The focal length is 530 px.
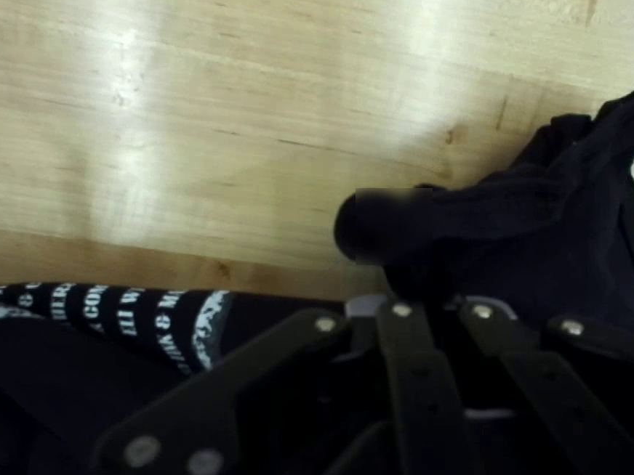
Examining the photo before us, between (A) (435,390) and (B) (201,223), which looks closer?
(A) (435,390)

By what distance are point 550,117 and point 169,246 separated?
7.35 inches

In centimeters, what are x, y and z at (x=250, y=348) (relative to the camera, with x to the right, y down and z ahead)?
(-1.4, 2.3, 11.0)

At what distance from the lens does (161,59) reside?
0.23 m

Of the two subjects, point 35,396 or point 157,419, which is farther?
point 35,396

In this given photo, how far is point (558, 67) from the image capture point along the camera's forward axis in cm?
24.4

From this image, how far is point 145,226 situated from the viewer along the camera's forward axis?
23.9 cm

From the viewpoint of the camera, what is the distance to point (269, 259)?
0.817 ft

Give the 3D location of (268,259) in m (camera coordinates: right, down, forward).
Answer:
(-0.023, 0.010, 0.249)

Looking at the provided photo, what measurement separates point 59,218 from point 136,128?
0.172 feet

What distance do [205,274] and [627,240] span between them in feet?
0.64

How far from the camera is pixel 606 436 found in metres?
0.08

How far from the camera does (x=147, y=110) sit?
228mm

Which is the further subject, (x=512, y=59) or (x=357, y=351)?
(x=512, y=59)

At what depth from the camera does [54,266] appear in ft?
0.78

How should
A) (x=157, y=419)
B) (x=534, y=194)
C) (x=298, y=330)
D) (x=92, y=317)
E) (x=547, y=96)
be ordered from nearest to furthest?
(x=157, y=419)
(x=298, y=330)
(x=534, y=194)
(x=92, y=317)
(x=547, y=96)

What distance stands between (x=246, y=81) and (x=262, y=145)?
2.8cm

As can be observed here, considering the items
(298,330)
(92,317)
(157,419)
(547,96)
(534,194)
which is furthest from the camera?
(547,96)

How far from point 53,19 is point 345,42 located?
4.76 inches

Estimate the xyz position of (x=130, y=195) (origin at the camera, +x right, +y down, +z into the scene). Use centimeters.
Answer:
(-8.2, -1.9, 23.5)

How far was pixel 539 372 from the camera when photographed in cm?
9.7

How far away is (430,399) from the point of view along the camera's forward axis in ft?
0.29

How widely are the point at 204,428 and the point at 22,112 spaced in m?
0.19
